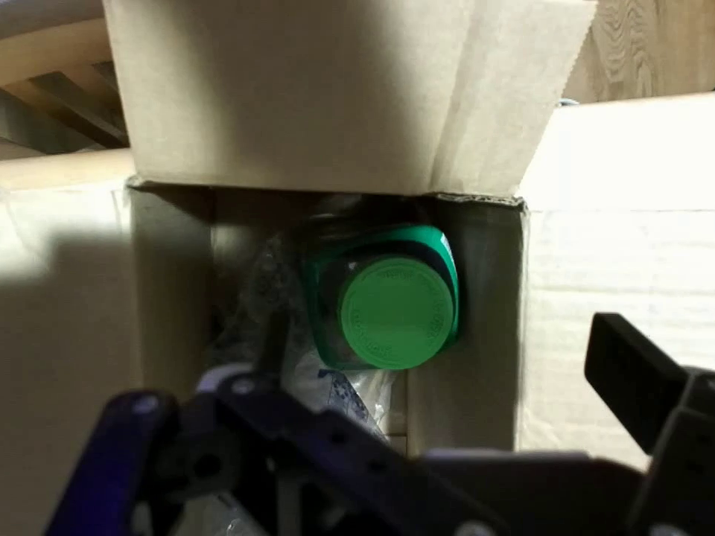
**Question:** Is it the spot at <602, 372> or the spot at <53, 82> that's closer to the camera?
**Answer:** the spot at <602, 372>

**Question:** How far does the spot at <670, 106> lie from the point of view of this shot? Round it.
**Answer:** ~49 centimetres

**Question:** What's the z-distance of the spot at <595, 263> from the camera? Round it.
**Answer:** ~22 centimetres

